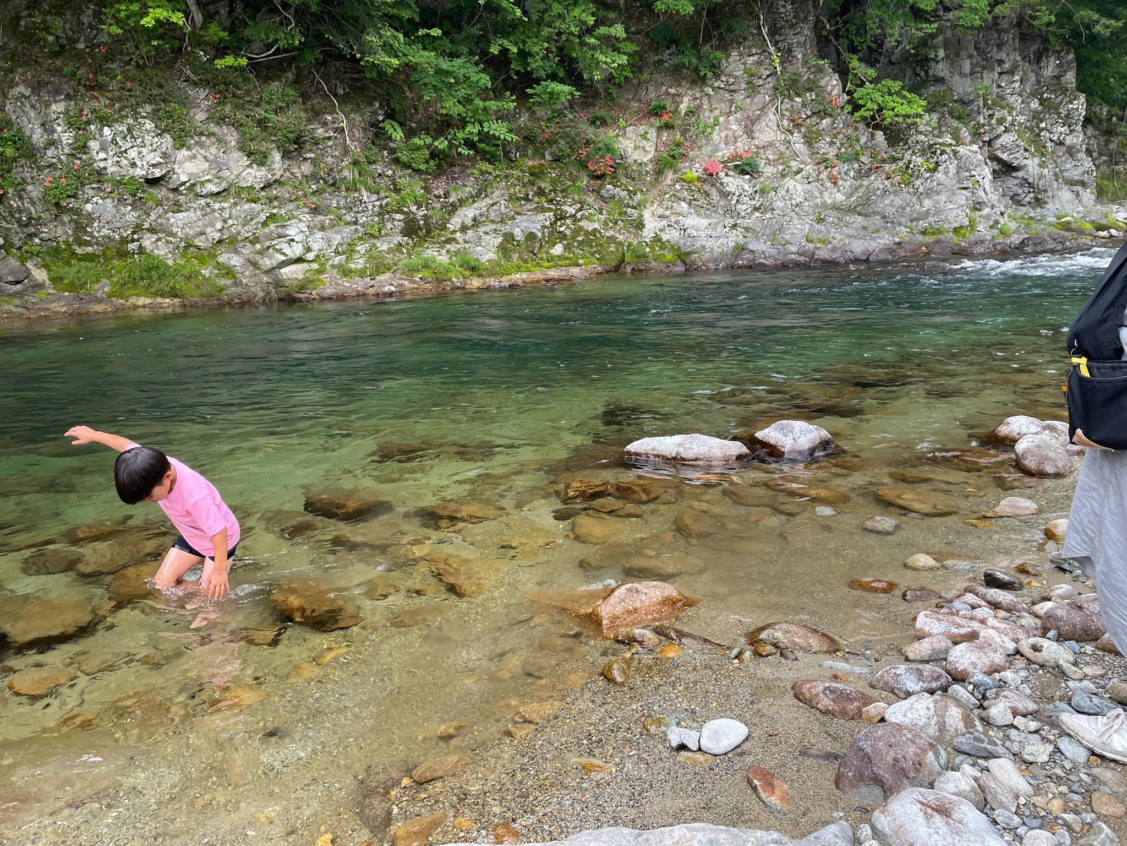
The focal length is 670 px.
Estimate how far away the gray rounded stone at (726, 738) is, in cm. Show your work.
Opposite edges: (700, 734), (748, 734)
Actual size ≈ 17.8 cm
Apparent size = 748 - 700 = 48 px
Distance from the camera = focal length * actual size / apparent size = 670 * 17.8 / 48 = 248.5 cm
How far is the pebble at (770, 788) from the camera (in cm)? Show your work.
Opposite edges: (748, 768), (788, 808)
Actual size ≈ 18.6 cm
Apparent size = sqrt((788 - 748)^2 + (808 - 768)^2) = 57 px
Distance from the camera = focal length * actual size / apparent size = 670 * 18.6 / 57 = 218.6 cm
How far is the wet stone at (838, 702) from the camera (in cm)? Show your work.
Opposite edges: (794, 683), (862, 710)
Actual size ≈ 28.9 cm
Apparent size = sqrt((862 - 794)^2 + (710 - 683)^2) = 73 px
Distance from the camera = focal length * actual size / apparent size = 670 * 28.9 / 73 = 265.2 cm
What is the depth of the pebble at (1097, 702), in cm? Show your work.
Opposite edges: (1073, 691), (1117, 707)
Actual size ≈ 17.0 cm
Apparent size = sqrt((1117 - 1073)^2 + (707 - 691)^2) = 47 px
Distance from the camera = focal length * actual size / apparent size = 670 * 17.0 / 47 = 242.3 cm
